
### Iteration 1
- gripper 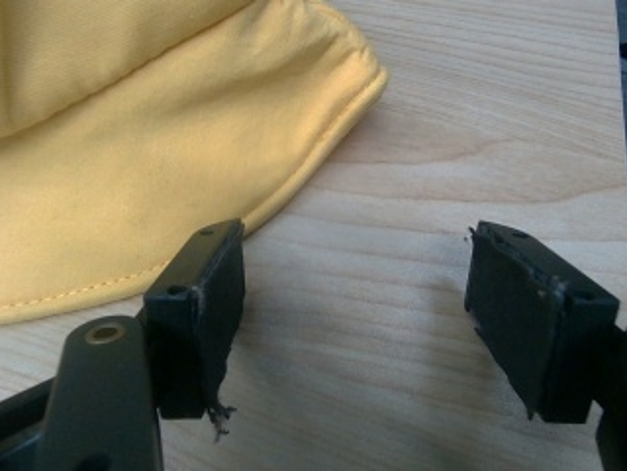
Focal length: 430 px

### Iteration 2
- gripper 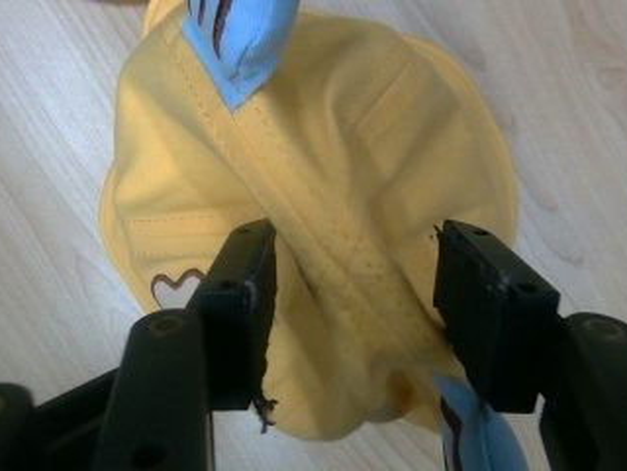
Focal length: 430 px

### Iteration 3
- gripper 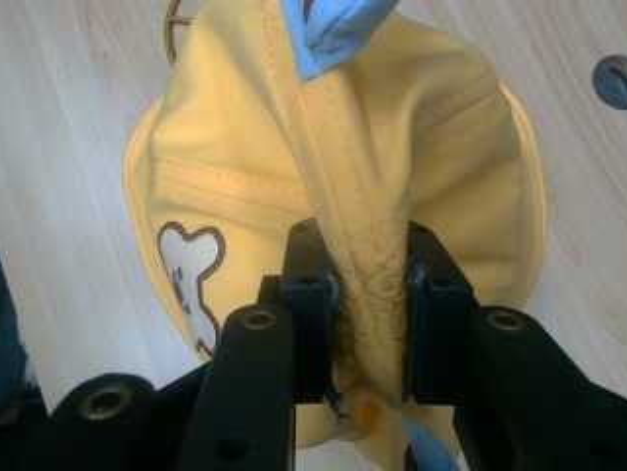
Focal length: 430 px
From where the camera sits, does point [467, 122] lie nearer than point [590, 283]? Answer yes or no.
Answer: Yes.
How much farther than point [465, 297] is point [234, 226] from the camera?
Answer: I'd say 5 centimetres.
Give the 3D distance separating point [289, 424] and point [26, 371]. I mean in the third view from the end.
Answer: I get 6 centimetres.
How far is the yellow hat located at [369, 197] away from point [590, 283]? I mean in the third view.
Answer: Best guess: 32 centimetres.
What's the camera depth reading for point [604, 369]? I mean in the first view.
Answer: 7 centimetres from the camera.
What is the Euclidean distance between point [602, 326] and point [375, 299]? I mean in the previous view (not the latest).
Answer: approx 4 centimetres
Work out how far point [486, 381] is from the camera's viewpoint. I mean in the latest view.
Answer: Around 6 centimetres.
